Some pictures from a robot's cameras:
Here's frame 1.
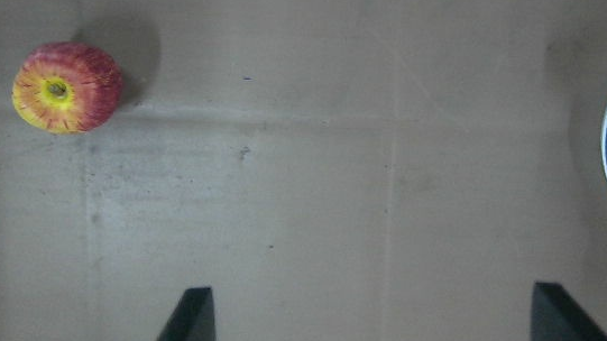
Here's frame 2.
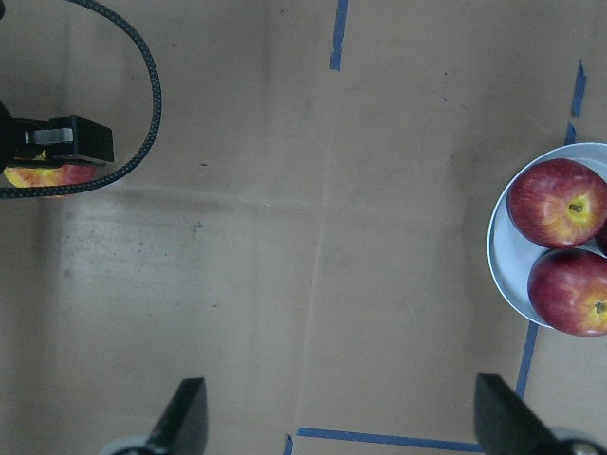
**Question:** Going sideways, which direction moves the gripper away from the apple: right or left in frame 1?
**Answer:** right

